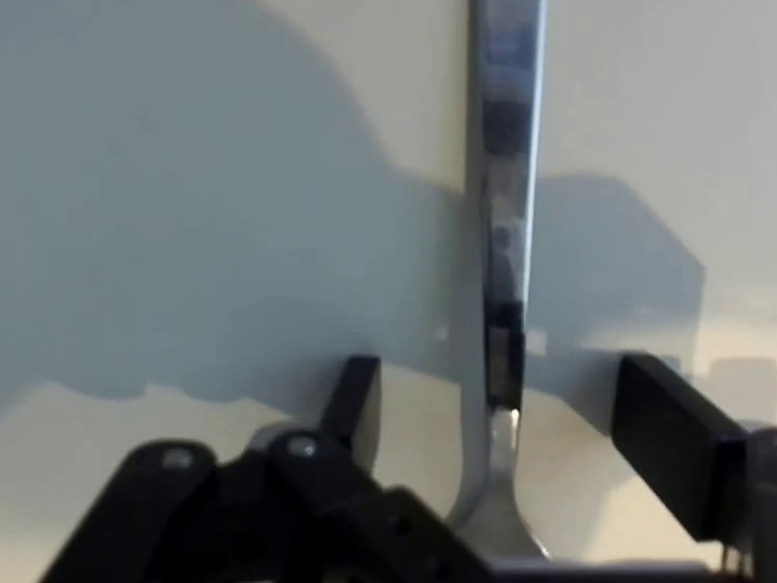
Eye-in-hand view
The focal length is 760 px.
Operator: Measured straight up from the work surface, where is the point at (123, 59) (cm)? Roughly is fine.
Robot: approx. 0 cm
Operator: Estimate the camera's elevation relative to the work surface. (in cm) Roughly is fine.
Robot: approx. 15 cm
